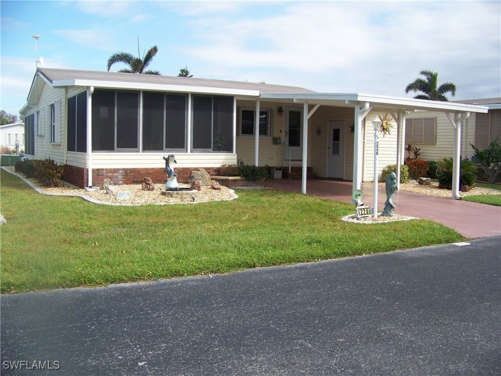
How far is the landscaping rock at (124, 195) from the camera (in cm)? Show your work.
Edge pixels: (116, 196), (131, 195)
Physical size ~ 37.6 cm
Apparent size = sqrt((131 - 116)**2 + (196 - 195)**2) = 15 px
Focal length ~ 480 px
Depth = focal length * physical size / apparent size = 480 * 37.6 / 15 = 1203.2 cm
